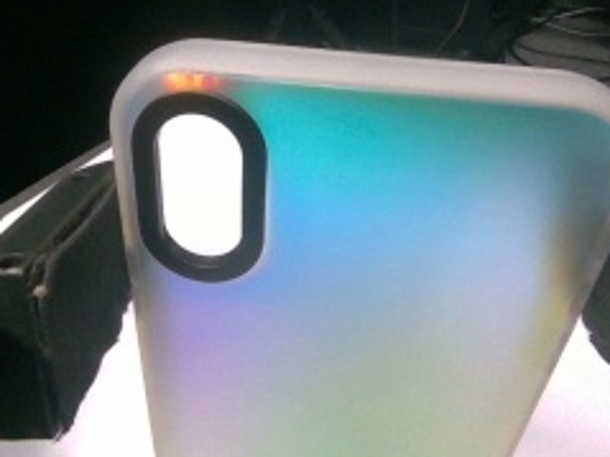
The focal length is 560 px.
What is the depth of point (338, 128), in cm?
7.0
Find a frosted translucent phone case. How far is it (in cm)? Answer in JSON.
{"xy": [363, 356], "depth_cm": 8.9}
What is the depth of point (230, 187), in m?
0.075
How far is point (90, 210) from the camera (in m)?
0.078
